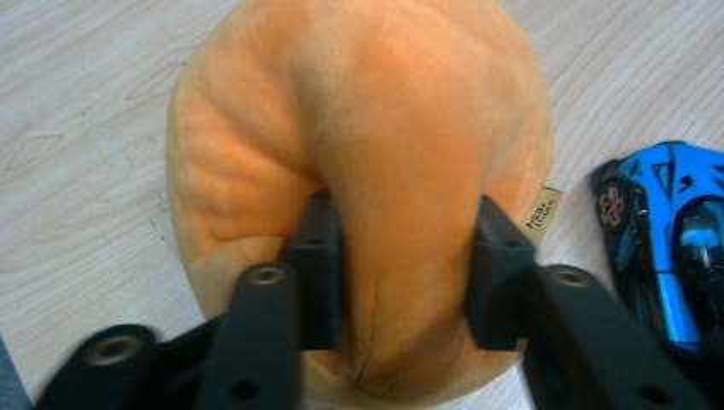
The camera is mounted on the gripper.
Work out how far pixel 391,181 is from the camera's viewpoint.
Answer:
Around 7.9 centimetres.
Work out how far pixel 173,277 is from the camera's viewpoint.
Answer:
Around 17.0 centimetres.
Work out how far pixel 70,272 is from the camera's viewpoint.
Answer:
Around 17.4 centimetres.
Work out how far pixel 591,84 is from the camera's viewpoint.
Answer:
Around 19.8 centimetres.
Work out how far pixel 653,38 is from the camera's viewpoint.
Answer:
Around 20.8 centimetres.
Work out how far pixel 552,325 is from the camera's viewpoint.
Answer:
Around 6.2 centimetres.
